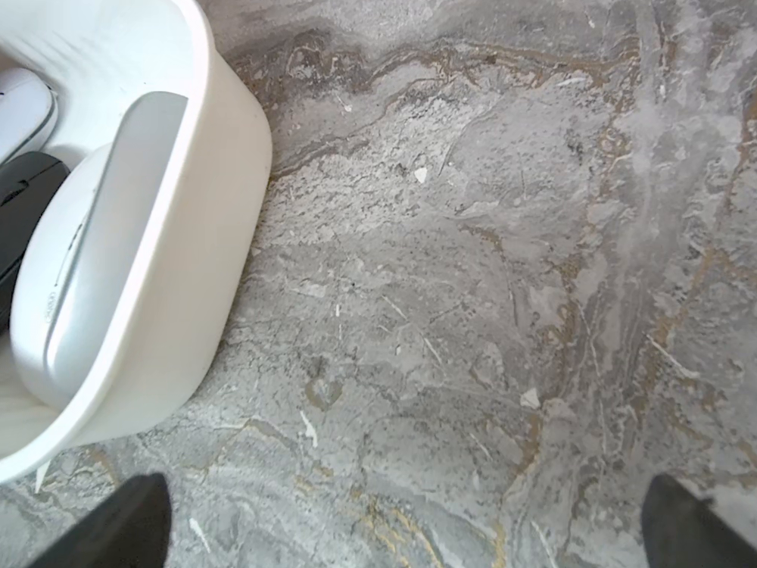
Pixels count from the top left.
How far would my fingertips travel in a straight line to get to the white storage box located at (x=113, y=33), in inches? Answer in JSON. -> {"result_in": 8.8}
